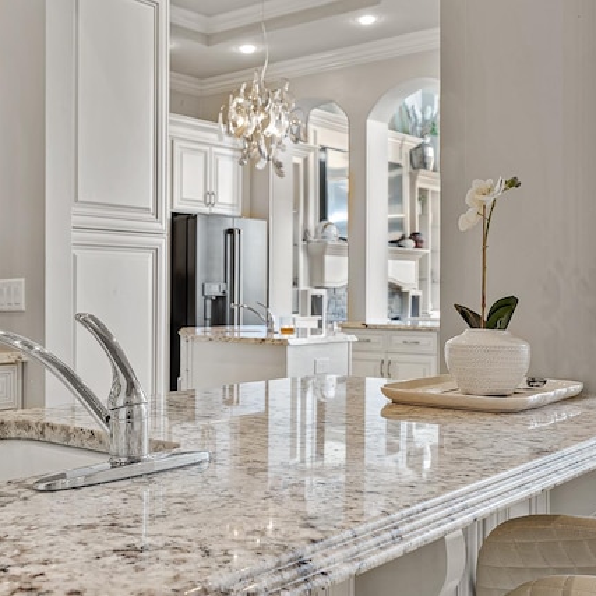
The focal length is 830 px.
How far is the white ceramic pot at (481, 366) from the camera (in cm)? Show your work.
Opposite edges: (444, 361), (530, 361)
Physical size ≈ 16.8 cm
Size in the image = 530 - 444 = 86 px
Distance = focal length * physical size / size in the image = 830 * 16.8 / 86 = 162.1 cm
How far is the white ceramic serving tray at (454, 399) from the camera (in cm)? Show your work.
Opposite edges: (382, 385), (579, 394)
Physical size ≈ 38.6 cm
Size in the image = sqrt((579 - 382)^2 + (394 - 385)^2) = 197 px
Distance = focal length * physical size / size in the image = 830 * 38.6 / 197 = 162.6 cm
